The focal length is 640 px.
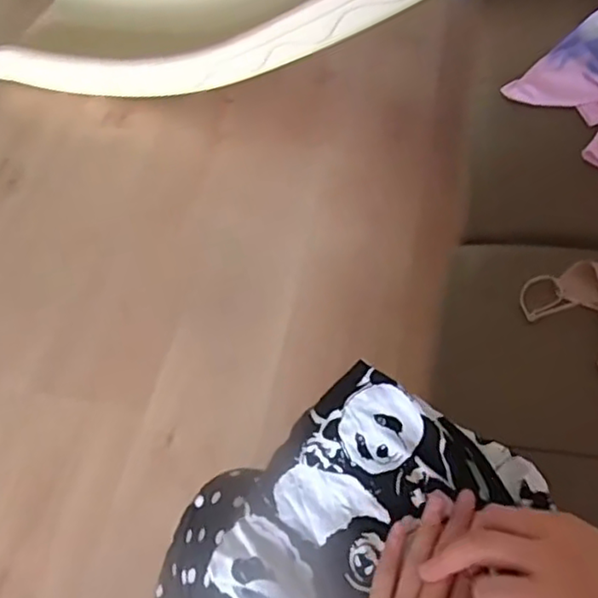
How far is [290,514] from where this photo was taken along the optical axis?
0.475 metres

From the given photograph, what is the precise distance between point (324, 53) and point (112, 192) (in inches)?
24.55

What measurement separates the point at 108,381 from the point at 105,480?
17.8 centimetres

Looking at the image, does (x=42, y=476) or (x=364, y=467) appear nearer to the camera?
(x=364, y=467)

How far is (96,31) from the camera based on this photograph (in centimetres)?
145.8

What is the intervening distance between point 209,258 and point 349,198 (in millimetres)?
305

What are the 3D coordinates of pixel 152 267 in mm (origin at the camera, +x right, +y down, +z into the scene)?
(-282, -64, 1261)

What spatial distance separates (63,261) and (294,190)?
0.468 m

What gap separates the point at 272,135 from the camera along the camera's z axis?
1.343 m

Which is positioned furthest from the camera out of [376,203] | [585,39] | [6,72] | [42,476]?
[6,72]

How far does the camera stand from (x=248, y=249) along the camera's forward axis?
129.1 centimetres

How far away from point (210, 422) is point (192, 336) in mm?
204

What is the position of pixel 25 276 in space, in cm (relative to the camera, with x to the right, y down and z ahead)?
(-50.7, -4.4, 122.3)

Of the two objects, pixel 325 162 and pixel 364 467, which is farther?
pixel 325 162

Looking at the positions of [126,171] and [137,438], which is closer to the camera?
[137,438]

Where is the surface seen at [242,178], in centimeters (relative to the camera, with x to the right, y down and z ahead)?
(-11.7, -25.1, 132.8)

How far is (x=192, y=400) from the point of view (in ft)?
3.520

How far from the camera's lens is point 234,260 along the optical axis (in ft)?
4.217

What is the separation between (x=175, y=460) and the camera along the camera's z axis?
100.4 cm

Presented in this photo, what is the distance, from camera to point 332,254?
1260 mm

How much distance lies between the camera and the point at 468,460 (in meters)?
0.473

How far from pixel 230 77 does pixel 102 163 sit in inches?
13.02

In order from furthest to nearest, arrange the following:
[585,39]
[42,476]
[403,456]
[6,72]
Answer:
1. [6,72]
2. [42,476]
3. [585,39]
4. [403,456]
